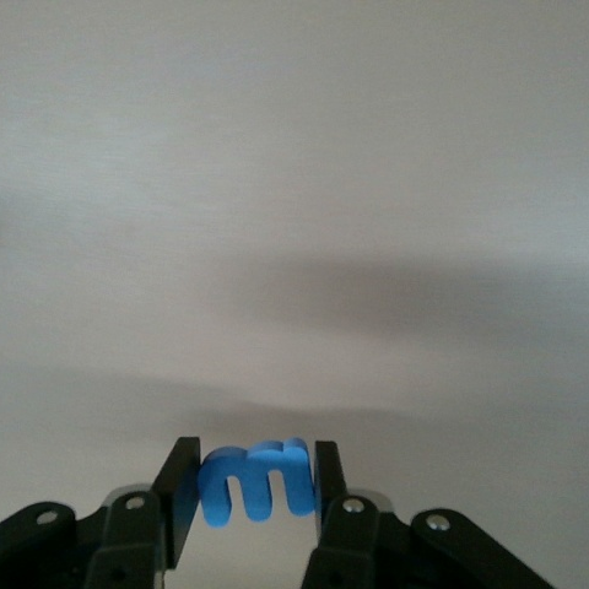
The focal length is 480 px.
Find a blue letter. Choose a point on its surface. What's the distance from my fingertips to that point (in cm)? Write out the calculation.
Where the fingertips would meet: at (256, 479), depth ≈ 16.4 cm
Blue letter: at (255, 481), depth ≈ 15.0 cm
Ahead = object depth - fingertip depth = 15.0 - 16.4 = -1.4 cm
Right of the fingertips ≈ 0.1 cm
Down from the fingertips ≈ -0.5 cm
Distance = sqrt(ahead^2 + right^2 + down^2) = sqrt((-1.4)^2 + 0.1^2 + (-0.5)^2) = 1.5 cm
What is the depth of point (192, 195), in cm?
21.6
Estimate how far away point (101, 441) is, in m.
0.231
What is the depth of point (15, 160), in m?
0.214
